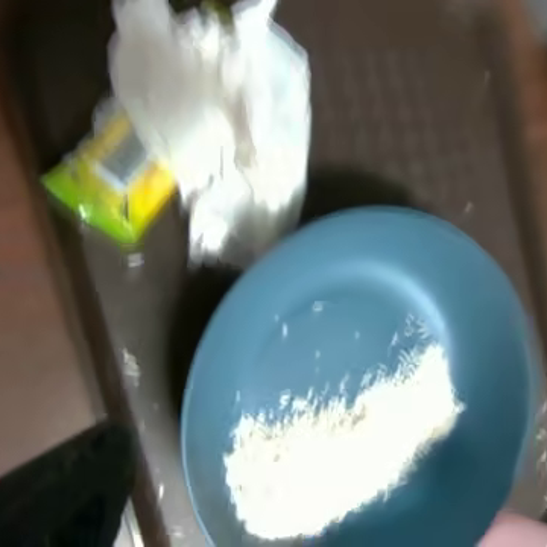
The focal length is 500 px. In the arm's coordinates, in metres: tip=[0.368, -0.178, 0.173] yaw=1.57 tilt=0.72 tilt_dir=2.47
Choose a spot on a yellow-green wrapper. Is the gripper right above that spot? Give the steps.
Yellow-green wrapper: pixel (113, 181)
Where the gripper would land: (194, 377)
Gap right in the picture ≈ -0.034 m
Gap up in the picture ≈ 0.083 m
Picture right, in the arm's axes = (cos(yaw), sin(yaw)) = (cos(1.57), sin(1.57)) = (0.001, 1.000)
Picture up, in the arm's axes = (-sin(yaw), cos(yaw)) = (-1.000, 0.001)
Move = gap right · picture right + gap up · picture up = -0.034 · (0.001, 1.000) + 0.083 · (-1.000, 0.001) = (-0.083, -0.034) m
New position = tip + move = (0.368, -0.178) + (-0.083, -0.034) = (0.285, -0.212) m
Length of the move = √((-0.083)² + (-0.034)²) = 0.090 m
Lined up (within 0.02 m)? 0.090 ≥ 0.02, so no
